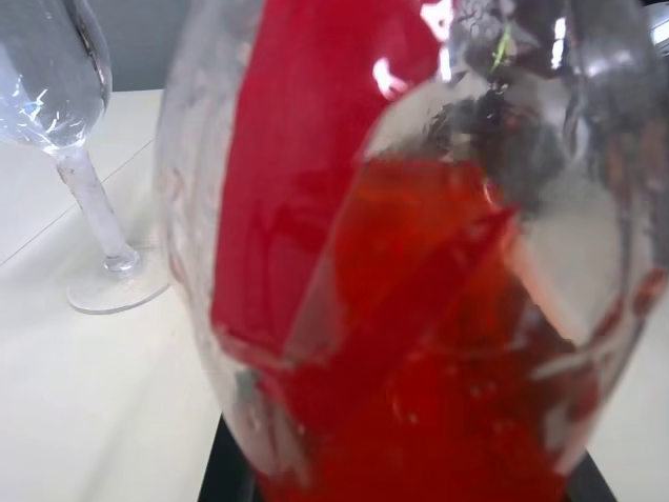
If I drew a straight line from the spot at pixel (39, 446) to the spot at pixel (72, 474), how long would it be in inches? 1.0 inches
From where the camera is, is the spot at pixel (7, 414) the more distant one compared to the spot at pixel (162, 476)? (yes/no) Yes
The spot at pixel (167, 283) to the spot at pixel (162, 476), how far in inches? 4.8 inches
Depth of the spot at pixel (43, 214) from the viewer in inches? 13.6 inches
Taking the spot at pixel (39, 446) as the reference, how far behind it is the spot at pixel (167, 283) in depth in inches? 3.1 inches
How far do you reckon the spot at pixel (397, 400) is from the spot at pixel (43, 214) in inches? 15.0 inches
